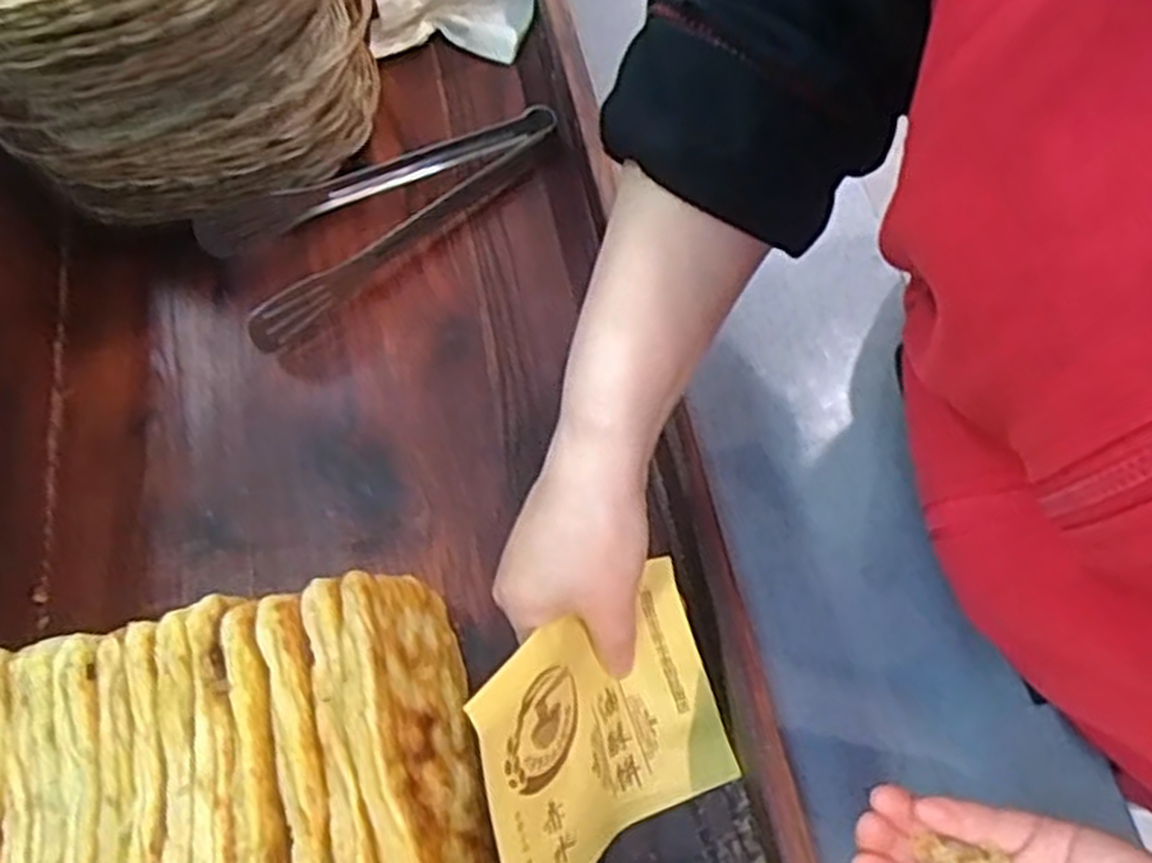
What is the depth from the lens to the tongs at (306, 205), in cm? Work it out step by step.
Edge pixels: (198, 244), (556, 120)
True size across the line of sight: about 24.0 cm
Size in the image = sqrt((556 - 198)^2 + (244 - 120)^2) = 379 px
Focal length: about 930 px
Distance = focal length * true size / size in the image = 930 * 24.0 / 379 = 58.9 cm
